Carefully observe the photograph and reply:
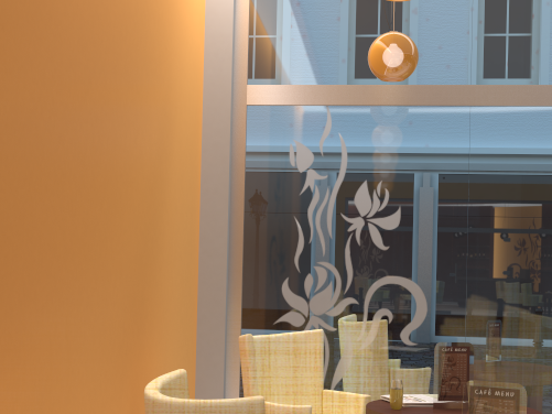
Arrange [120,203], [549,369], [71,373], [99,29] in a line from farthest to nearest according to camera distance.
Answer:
[549,369] > [120,203] > [99,29] > [71,373]

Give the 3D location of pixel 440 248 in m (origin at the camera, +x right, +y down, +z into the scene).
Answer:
(1.12, 0.28, 6.71)

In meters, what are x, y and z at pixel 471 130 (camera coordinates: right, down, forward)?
(1.33, -0.52, 6.74)

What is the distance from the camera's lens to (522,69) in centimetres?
673

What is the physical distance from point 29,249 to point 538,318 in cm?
416

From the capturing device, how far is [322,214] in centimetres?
681

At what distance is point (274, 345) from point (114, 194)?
146 centimetres

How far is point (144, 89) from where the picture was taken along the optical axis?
5167mm

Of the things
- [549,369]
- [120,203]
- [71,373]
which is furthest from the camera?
[549,369]

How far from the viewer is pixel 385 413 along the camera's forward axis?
470 cm

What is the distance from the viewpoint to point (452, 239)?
6710 mm

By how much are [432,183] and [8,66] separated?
4016 millimetres

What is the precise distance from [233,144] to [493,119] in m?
1.79

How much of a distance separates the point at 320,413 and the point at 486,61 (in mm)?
2761

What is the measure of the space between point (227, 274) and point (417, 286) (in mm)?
1310

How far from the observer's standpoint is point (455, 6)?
681 centimetres

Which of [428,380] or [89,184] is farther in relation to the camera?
[428,380]

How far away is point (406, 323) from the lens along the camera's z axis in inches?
264

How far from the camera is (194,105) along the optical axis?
258 inches

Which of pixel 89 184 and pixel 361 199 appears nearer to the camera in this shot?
pixel 89 184

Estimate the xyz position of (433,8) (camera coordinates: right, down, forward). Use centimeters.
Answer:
(108, -136, 682)

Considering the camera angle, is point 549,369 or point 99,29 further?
point 549,369

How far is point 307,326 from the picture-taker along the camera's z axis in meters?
6.77
